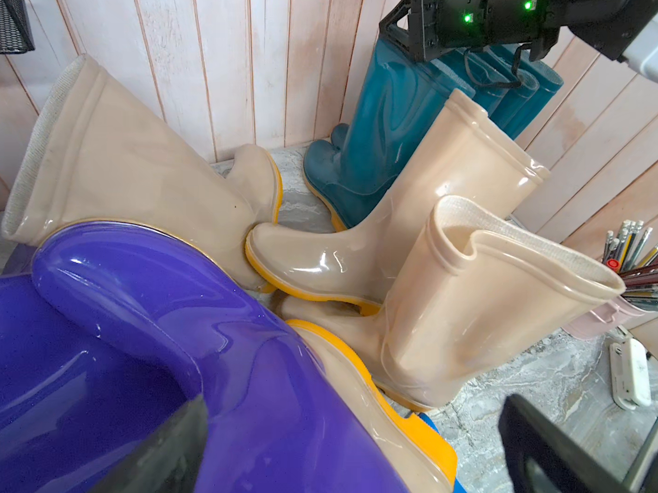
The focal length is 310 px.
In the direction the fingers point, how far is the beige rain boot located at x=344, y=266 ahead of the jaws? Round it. 25 cm
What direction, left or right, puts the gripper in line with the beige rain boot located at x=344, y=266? left
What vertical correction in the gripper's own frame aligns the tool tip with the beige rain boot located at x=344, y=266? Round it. down by 11 cm
